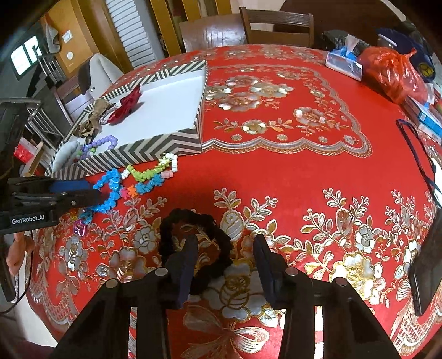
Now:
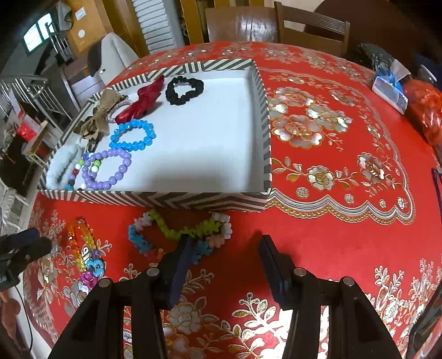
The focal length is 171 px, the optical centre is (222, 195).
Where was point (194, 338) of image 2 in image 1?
[150, 258]
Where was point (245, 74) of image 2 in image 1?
[203, 73]
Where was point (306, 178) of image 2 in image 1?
[240, 129]
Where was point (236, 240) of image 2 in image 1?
[182, 173]
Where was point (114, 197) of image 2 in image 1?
[103, 159]
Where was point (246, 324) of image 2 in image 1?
hidden
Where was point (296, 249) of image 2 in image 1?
[230, 173]
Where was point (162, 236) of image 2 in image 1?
[133, 180]
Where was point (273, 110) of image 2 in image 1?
[220, 93]
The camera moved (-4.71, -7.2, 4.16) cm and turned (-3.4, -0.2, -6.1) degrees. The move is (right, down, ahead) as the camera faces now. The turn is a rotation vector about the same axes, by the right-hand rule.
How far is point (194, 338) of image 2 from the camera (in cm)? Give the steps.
Match in image 1: (150, 258)
Lens distortion: too large to triangulate
Estimated depth ≈ 9.8 cm
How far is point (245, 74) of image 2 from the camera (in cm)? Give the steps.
Match in image 1: (203, 73)
Lens distortion: too large to triangulate
Estimated depth ≈ 21.8 cm
